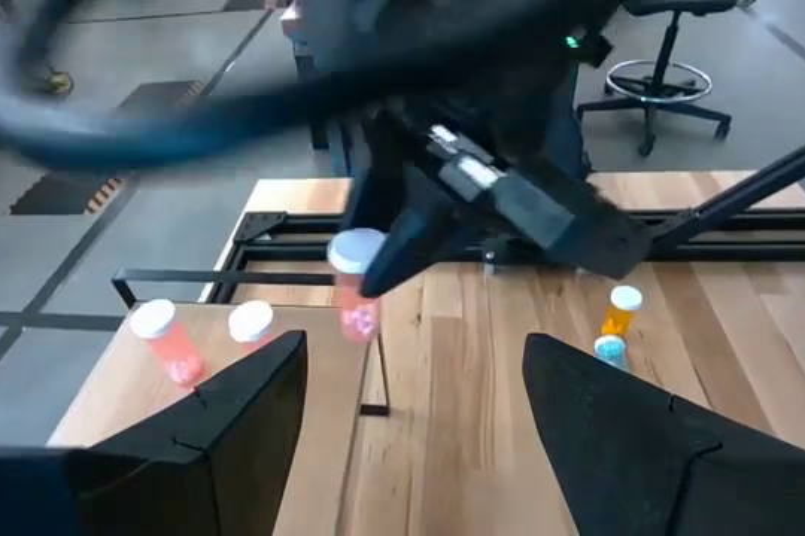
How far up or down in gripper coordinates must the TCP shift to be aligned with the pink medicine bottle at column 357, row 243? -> down by 0.028 metres
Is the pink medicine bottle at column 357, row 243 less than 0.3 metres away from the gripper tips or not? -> yes
